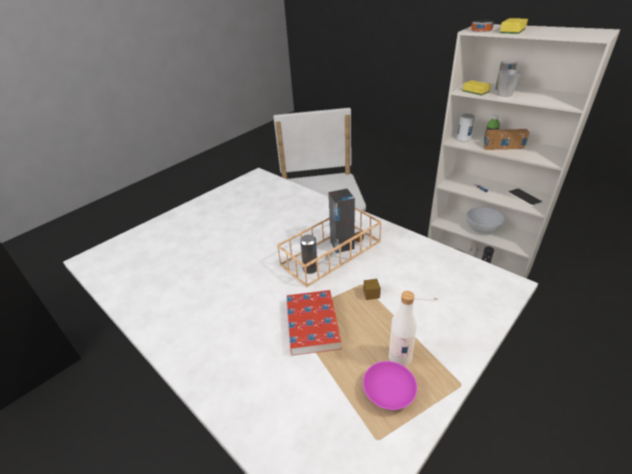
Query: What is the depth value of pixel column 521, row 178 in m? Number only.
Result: 2.0
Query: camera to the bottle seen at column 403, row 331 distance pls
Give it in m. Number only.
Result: 0.9
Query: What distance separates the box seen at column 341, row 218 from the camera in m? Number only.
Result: 1.3
